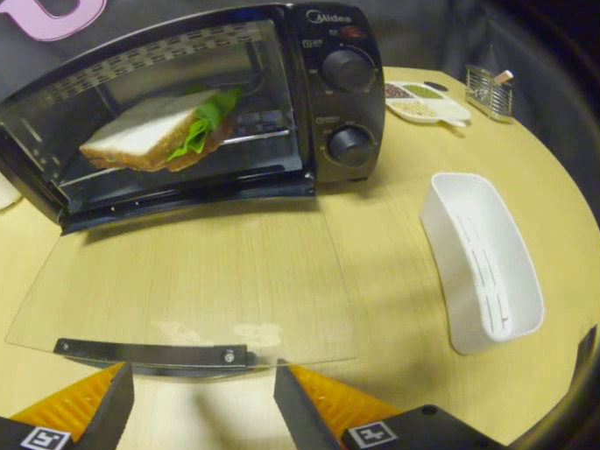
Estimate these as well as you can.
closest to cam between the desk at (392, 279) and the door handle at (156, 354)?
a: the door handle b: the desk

a

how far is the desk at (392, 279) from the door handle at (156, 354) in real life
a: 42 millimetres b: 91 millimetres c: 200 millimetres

c

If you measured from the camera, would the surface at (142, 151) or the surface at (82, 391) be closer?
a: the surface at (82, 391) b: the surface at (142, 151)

a

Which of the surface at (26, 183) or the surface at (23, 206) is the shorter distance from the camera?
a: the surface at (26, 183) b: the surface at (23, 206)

a

